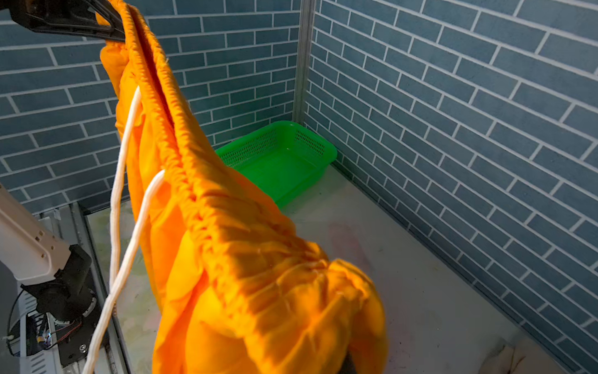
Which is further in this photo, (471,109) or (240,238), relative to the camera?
(471,109)

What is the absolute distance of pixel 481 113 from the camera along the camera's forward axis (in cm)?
56.8

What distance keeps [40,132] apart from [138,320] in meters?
0.444

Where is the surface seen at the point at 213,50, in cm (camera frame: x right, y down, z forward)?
(-23.0, -34.8, 76.6)

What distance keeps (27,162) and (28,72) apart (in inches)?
7.90

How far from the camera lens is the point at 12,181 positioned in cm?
67.7

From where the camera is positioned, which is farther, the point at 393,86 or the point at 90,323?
the point at 393,86

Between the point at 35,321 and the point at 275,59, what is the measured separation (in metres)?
0.824

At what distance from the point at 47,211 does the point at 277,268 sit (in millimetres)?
927

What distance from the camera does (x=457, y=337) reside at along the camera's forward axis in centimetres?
62.7

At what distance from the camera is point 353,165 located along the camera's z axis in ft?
3.123

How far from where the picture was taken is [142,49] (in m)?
0.196

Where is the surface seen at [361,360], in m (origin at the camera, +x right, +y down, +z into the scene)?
(0.019, 0.049, 0.086)

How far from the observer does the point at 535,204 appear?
0.542 m

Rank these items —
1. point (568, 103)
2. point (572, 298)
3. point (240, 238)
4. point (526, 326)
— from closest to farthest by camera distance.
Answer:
1. point (240, 238)
2. point (568, 103)
3. point (572, 298)
4. point (526, 326)

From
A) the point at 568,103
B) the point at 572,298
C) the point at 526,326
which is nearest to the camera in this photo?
the point at 568,103

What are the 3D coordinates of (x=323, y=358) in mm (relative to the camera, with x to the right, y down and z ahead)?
(6, 38, 67)

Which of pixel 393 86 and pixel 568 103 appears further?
pixel 393 86

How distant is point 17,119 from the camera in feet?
2.018

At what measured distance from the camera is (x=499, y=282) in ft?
2.178

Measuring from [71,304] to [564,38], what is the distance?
0.959 metres

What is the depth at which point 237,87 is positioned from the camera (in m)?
0.880

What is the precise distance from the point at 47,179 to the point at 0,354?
355 millimetres
